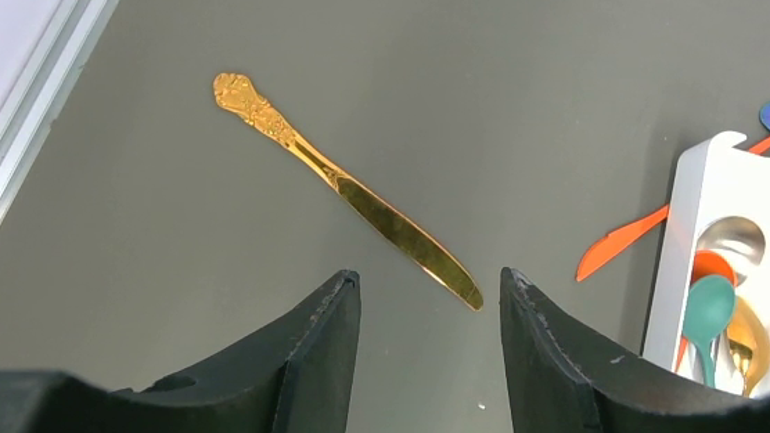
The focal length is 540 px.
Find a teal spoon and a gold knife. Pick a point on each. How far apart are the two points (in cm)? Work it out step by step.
Teal spoon: at (711, 305), depth ≈ 32.7 cm
Gold knife: at (237, 94), depth ≈ 35.7 cm
Difference in the image plane ≈ 32.7 cm
Depth difference = 35.7 - 32.7 = 3.0 cm
Distance = √(difference in the image plane² + depth difference²) = √(32.7² + 3.0²) = 32.8 cm
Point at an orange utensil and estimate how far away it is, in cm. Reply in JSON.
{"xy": [618, 240], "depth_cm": 36.3}
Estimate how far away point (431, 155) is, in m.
0.362
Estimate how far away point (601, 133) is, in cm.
37.8
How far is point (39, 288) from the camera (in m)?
0.322
